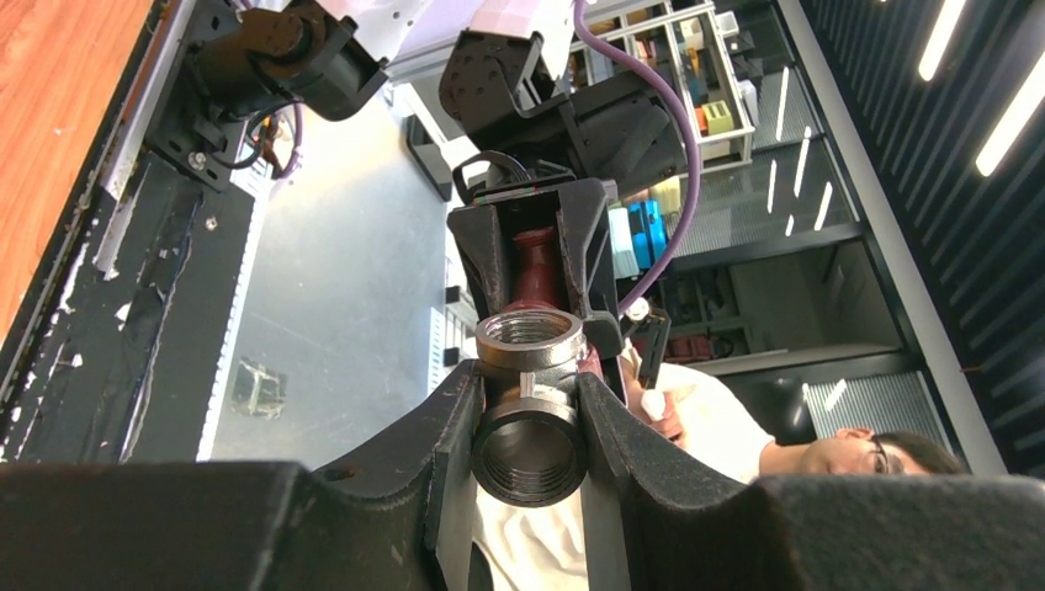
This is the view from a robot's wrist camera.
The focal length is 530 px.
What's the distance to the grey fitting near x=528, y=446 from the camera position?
Estimated at 0.11 m.
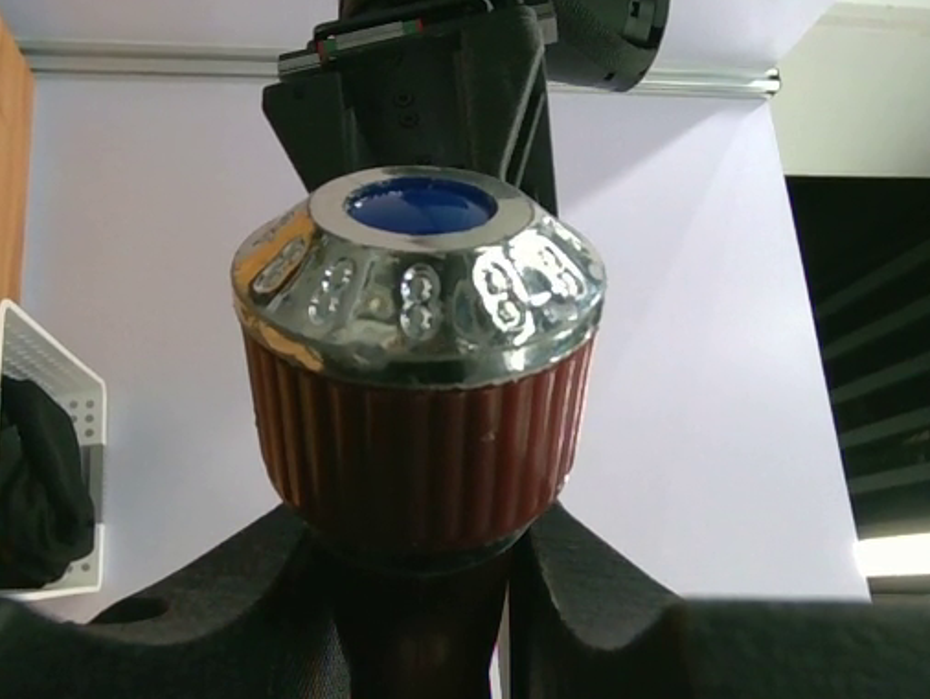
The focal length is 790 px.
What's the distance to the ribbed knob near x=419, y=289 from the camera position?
Estimated at 0.07 m.
